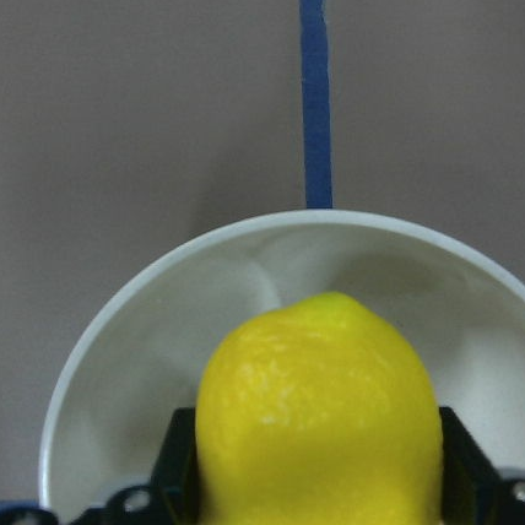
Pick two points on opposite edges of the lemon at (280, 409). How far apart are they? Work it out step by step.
Real size ~ 5.8 cm
Opposite edges: (195, 409), (438, 409)
Apparent size = 438 - 195 = 243 px
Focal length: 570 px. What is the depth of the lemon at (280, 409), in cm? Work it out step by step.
Distance = focal length * real size / apparent size = 570 * 5.8 / 243 = 13.6 cm
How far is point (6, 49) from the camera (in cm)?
21.2
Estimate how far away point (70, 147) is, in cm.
21.5
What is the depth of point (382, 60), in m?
0.205
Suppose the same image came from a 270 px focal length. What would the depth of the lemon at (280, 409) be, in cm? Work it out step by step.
Distance = focal length * real size / apparent size = 270 * 5.8 / 243 = 6.4 cm
